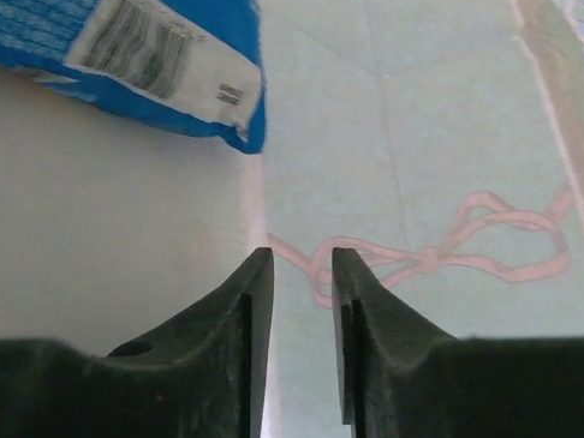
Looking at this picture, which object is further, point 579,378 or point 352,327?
point 352,327

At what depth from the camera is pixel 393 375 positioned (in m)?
0.043

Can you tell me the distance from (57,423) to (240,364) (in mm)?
59

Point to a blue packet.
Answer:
[94,15]

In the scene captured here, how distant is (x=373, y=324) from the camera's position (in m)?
0.085

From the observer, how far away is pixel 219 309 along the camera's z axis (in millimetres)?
96

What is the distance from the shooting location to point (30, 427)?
3.3 cm

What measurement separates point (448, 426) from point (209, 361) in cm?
3.9

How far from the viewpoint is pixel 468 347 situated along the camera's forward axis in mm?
34

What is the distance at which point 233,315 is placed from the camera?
0.093 metres

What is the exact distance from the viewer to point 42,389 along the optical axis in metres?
0.034

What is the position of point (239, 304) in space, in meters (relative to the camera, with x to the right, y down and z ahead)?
(-0.011, 0.017, 0.099)

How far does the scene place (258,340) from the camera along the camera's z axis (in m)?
0.119

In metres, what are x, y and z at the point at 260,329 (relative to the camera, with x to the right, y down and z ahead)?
(-0.008, 0.028, 0.122)

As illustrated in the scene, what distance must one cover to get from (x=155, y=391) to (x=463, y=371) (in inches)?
1.17

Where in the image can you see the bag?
[166,45]

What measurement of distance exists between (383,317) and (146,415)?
4.9cm

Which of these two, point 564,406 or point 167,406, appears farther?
point 167,406
